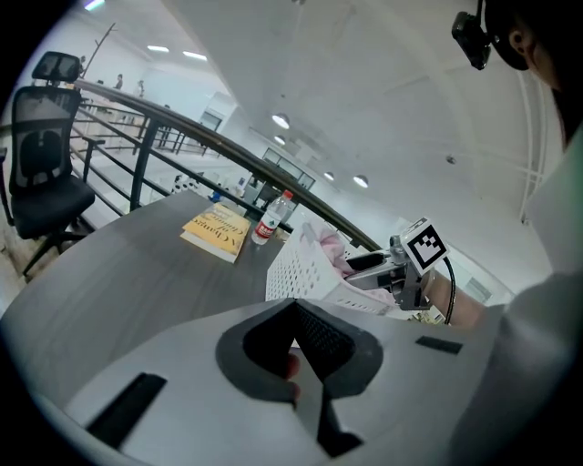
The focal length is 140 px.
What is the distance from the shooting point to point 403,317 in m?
0.26

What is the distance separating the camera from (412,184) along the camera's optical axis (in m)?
3.27

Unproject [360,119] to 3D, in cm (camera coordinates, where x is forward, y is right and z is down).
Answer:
(278.6, 172.3, -291.4)

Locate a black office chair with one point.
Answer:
[41, 173]

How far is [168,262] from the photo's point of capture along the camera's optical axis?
0.23m

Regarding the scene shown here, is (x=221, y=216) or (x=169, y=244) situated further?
(x=221, y=216)

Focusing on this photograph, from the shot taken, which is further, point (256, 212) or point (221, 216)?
point (256, 212)

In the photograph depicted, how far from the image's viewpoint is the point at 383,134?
106.77 inches

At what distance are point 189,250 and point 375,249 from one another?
105.4 cm

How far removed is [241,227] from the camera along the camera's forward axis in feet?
1.60

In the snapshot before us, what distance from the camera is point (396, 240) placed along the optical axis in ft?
0.72

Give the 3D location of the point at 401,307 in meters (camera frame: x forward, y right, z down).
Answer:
(0.197, 0.198, 0.140)

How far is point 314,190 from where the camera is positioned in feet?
21.35

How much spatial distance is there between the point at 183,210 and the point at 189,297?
1.030 ft

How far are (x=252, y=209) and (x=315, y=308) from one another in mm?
701

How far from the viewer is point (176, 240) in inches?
11.34

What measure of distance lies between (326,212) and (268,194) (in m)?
6.81
